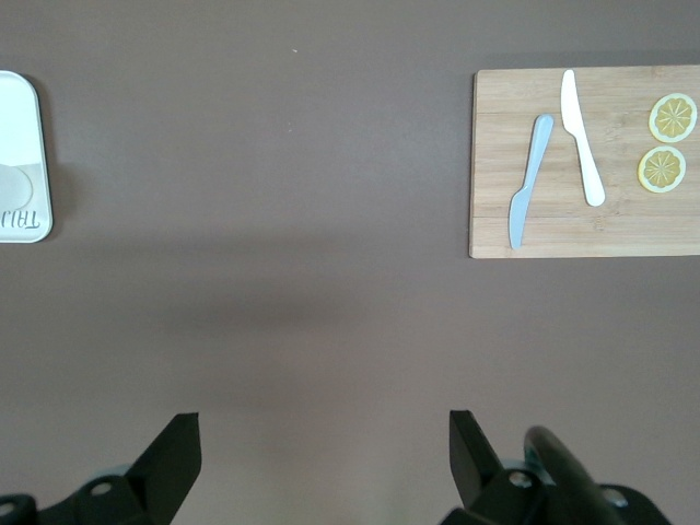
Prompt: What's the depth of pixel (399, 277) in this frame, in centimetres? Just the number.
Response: 58.6

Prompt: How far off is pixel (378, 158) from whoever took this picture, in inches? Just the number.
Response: 22.0

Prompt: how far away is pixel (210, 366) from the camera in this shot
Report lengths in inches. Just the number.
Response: 24.2

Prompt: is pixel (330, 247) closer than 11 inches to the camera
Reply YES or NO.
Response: NO

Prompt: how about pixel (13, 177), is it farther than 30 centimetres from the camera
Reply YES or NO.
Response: YES

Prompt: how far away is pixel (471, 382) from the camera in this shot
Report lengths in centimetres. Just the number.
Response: 61.2

